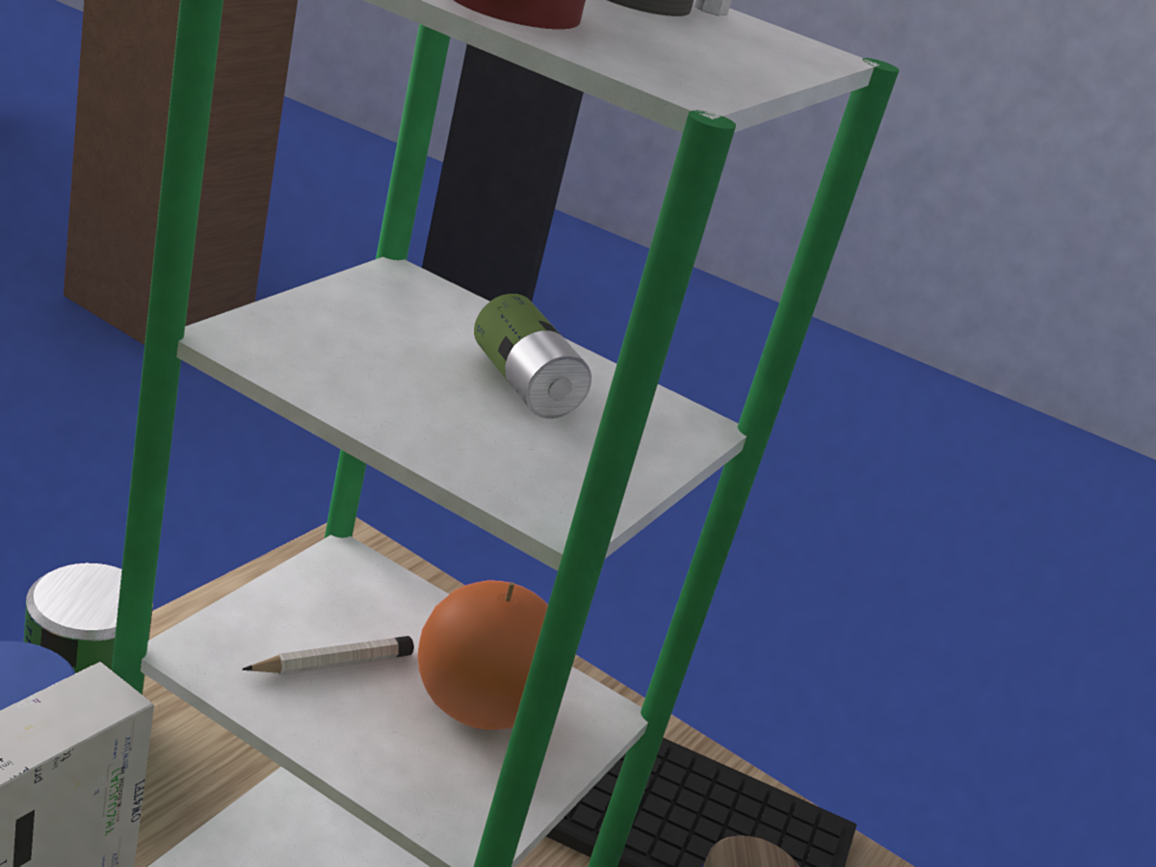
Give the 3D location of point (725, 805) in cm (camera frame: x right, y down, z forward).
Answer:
(10.2, 25.8, 99.1)

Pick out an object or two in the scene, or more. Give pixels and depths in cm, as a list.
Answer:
- pencil [335, 656]: 74.6 cm

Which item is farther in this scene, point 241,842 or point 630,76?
point 241,842

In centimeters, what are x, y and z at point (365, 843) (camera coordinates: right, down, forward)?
(-13.3, 25.6, 89.4)

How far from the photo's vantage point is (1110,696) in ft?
8.709

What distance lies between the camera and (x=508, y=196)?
3114 millimetres

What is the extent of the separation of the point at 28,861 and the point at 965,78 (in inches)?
128.94

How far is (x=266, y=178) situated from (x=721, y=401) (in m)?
1.143

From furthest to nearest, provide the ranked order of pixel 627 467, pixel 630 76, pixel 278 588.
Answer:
1. pixel 278 588
2. pixel 627 467
3. pixel 630 76

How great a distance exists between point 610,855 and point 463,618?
0.203 meters

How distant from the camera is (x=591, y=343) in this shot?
3431 millimetres

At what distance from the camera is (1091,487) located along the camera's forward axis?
340.5 cm

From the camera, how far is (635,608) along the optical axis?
2.536 m

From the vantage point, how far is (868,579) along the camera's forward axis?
9.210 feet

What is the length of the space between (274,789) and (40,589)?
193 mm

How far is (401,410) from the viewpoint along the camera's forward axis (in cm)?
62.8

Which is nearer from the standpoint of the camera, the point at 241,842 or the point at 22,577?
the point at 241,842

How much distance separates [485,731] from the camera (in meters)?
0.736
